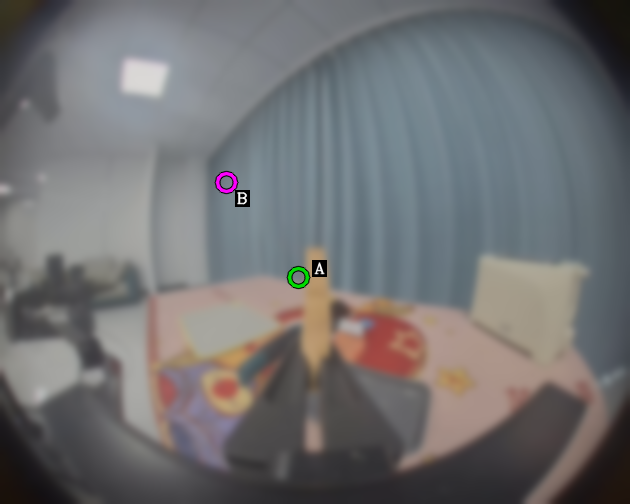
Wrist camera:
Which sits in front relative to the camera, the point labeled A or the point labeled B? the point labeled A
